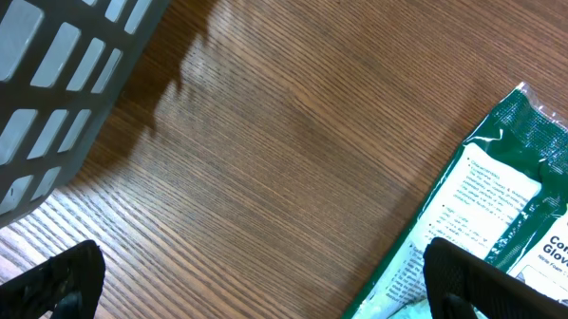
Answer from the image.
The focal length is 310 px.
Q1. After flipping this image so top swaps with bottom, is the green glove pack at pixel (x=493, y=208) on the left or right? Answer in JSON.
A1. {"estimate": "right"}

Q2. Moving sideways at a steady speed, the grey basket at pixel (x=56, y=30) would exit the picture slowest by heading which way, right or left? Answer in JSON.
A2. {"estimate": "right"}

